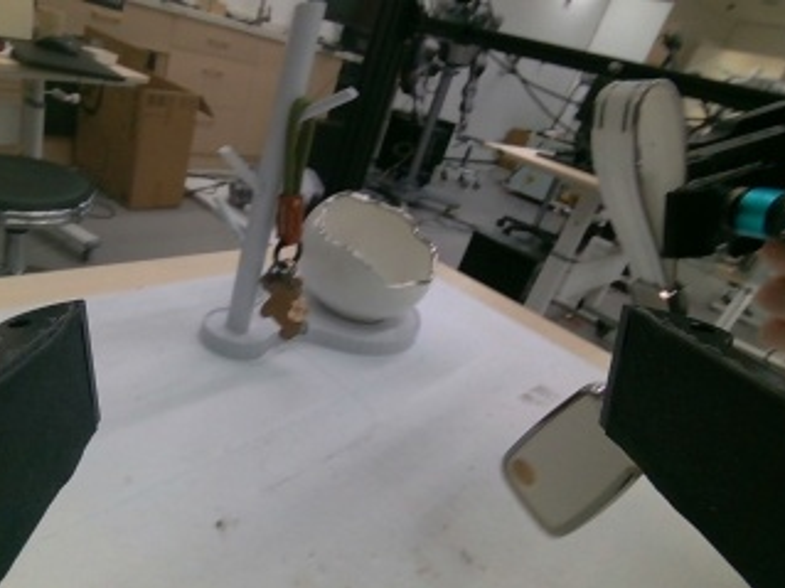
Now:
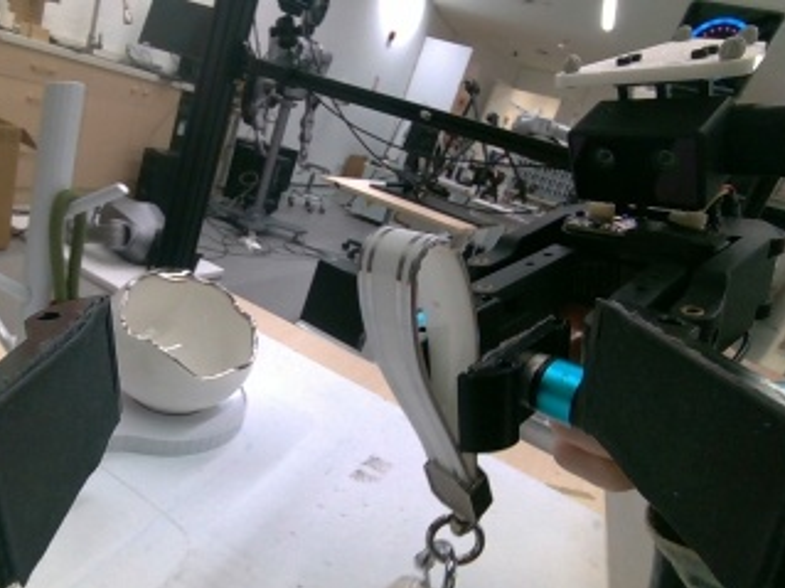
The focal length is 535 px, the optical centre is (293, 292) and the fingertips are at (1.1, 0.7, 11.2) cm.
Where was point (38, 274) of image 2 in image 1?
[271, 170]
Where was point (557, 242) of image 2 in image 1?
[780, 123]
